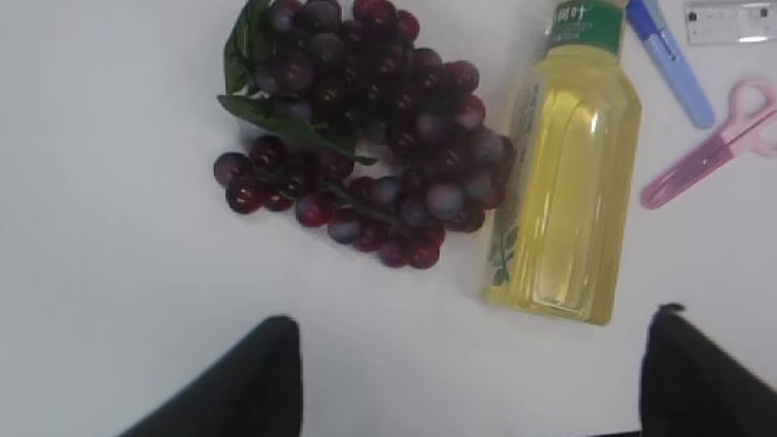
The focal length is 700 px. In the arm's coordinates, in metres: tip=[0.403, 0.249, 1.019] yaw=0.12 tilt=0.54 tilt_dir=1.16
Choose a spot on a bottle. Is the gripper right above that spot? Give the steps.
Bottle: at (560, 220)
Spot straight below the gripper: (319, 280)
Gap right in the picture: about 0.113 m
Gap up in the picture: about 0.032 m
Picture right, in the arm's axes = (cos(yaw), sin(yaw)) = (cos(0.12), sin(0.12)) = (0.993, 0.120)
Picture up, in the arm's axes = (-sin(yaw), cos(yaw)) = (-0.120, 0.993)
Move = gap right * picture right + gap up * picture up = 0.113 * (0.993, 0.120) + 0.032 * (-0.120, 0.993) = (0.108, 0.045) m
New position = tip + move = (0.403, 0.249) + (0.108, 0.045) = (0.511, 0.294) m
Distance to move = sqrt(0.108^2 + 0.045^2) = 0.117 m
Lined up (within 0.02 m)? 0.117 >= 0.02, so no
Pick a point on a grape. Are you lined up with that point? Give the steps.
Grape: at (231, 166)
Spot straight below the gripper: (319, 280)
Gap right in the picture: about -0.046 m
Gap up in the picture: about 0.058 m
Picture right, in the arm's axes = (cos(yaw), sin(yaw)) = (cos(0.12), sin(0.12)) = (0.993, 0.120)
Picture up, in the arm's axes = (-sin(yaw), cos(yaw)) = (-0.120, 0.993)
Move = gap right * picture right + gap up * picture up = -0.046 * (0.993, 0.120) + 0.058 * (-0.120, 0.993) = (-0.053, 0.052) m
New position = tip + move = (0.403, 0.249) + (-0.053, 0.052) = (0.350, 0.301) m
Distance to move = sqrt((-0.053)^2 + 0.052^2) = 0.074 m
Lined up (within 0.02 m)? 0.074 >= 0.02, so no
